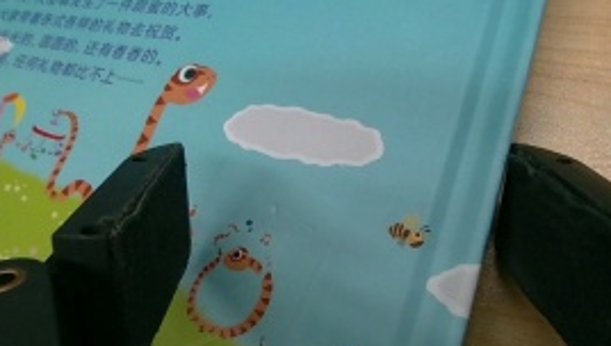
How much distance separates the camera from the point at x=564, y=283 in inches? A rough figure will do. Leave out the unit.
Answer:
3
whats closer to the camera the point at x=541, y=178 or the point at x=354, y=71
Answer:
point at x=541, y=178
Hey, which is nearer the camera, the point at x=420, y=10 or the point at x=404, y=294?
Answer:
point at x=404, y=294
